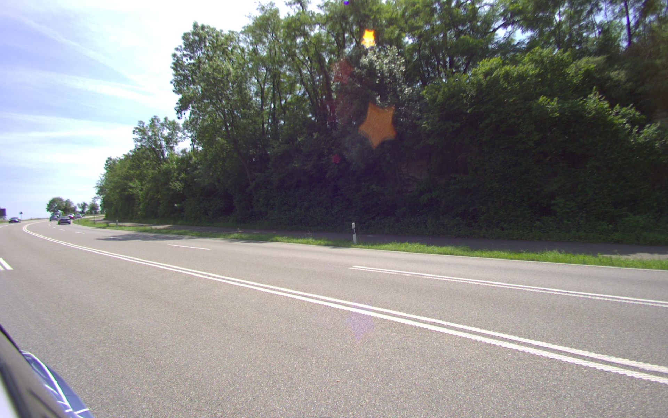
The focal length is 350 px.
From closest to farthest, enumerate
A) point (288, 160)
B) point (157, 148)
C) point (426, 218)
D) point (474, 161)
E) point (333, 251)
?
point (333, 251), point (474, 161), point (426, 218), point (288, 160), point (157, 148)

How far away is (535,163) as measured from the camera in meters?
17.4

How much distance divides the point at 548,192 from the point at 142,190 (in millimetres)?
60256

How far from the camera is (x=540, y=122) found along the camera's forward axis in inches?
653

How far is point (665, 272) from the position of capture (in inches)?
306

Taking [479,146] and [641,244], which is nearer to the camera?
[641,244]

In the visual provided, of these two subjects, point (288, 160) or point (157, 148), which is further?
point (157, 148)

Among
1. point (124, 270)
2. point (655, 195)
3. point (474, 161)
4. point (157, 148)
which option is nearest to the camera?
point (124, 270)

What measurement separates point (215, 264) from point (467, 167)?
48.8 ft

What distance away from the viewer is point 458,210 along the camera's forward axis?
20.6 metres

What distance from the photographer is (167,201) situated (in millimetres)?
48333

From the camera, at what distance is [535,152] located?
16.8m

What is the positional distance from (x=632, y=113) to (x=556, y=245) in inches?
280

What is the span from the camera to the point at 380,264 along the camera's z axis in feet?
32.6

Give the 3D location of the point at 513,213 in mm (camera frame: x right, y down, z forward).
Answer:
(9319, 260, 17529)

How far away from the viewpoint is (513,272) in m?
8.07

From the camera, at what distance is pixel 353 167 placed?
22.0m

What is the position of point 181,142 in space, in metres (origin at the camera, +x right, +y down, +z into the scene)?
(-23.73, -10.18, 55.76)

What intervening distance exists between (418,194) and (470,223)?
14.3ft

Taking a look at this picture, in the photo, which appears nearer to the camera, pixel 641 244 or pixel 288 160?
pixel 641 244

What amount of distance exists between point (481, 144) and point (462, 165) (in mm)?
3716

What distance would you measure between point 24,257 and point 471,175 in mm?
20814

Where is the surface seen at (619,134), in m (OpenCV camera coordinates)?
(12.66, -3.10, 15.13)
